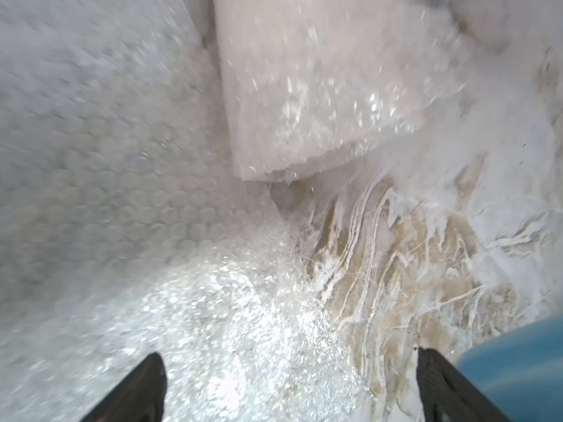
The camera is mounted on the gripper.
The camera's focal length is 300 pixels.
Prompt: The bubble wrap at pixel (340, 56): left or right of the hand?
Response: Right.

Prompt: How far forward, along the gripper's axis, is the bubble wrap at pixel (340, 56) from the tips of the jaws?
Response: Something like 0.090 metres.

